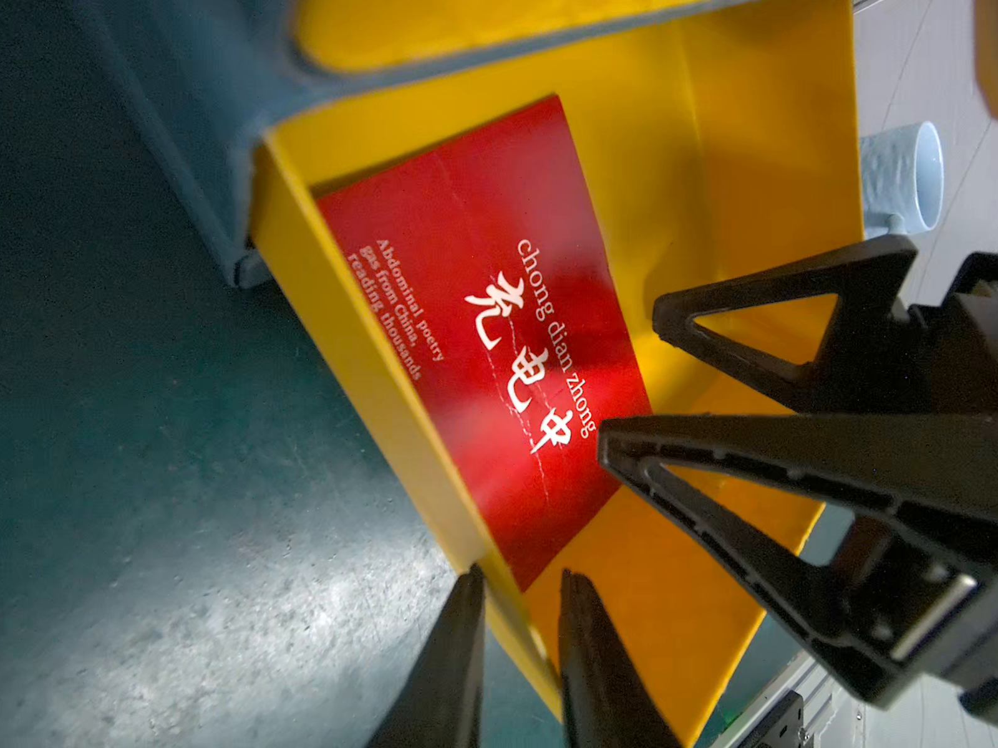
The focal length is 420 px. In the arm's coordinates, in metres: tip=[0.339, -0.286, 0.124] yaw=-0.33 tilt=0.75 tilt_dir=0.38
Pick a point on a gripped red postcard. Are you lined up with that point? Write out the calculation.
Gripped red postcard: pixel (467, 235)
Going straight down, the gripper lands at: (510, 588)
Error right in the image ≈ 0.004 m
Error up in the image ≈ 0.087 m
Image right, in the arm's axes = (cos(yaw), sin(yaw)) = (cos(-0.33), sin(-0.33)) = (0.946, -0.324)
Image up, in the arm's axes = (-sin(yaw), cos(yaw)) = (0.324, 0.946)
Move = error right × image right + error up × image up = 0.004 × (0.946, -0.324) + 0.087 × (0.324, 0.946) = (0.032, 0.081) m
Goal = tip + move = (0.339, -0.286) + (0.032, 0.081) = (0.371, -0.205) m
Distance to move = √(0.032² + 0.081²) = 0.087 m
Lined up (within 0.02 m)? 0.087 ≥ 0.02, so no
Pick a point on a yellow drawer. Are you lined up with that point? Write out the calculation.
Yellow drawer: pixel (708, 105)
Going straight down, the gripper lands at: (510, 588)
Error right in the image ≈ 0.120 m
Error up in the image ≈ 0.158 m
Image right, in the arm's axes = (cos(yaw), sin(yaw)) = (cos(-0.33), sin(-0.33)) = (0.946, -0.324)
Image up, in the arm's axes = (-sin(yaw), cos(yaw)) = (0.324, 0.946)
Move = error right × image right + error up × image up = 0.120 × (0.946, -0.324) + 0.158 × (0.324, 0.946) = (0.165, 0.111) m
Goal = tip + move = (0.339, -0.286) + (0.165, 0.111) = (0.504, -0.175) m
Distance to move = √(0.165² + 0.111²) = 0.199 m
Lined up (within 0.02 m)? 0.199 ≥ 0.02, so no
